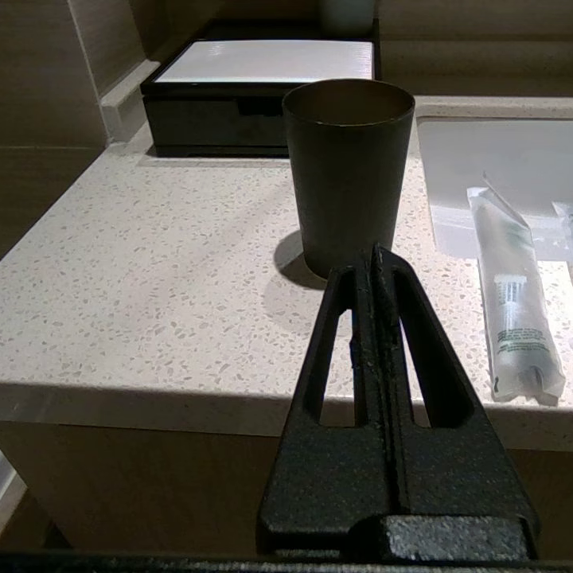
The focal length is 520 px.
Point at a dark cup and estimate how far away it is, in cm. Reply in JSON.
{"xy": [336, 130], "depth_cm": 28.1}
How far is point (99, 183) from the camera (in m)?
0.47
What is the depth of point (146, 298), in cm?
34.6
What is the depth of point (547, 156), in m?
0.62
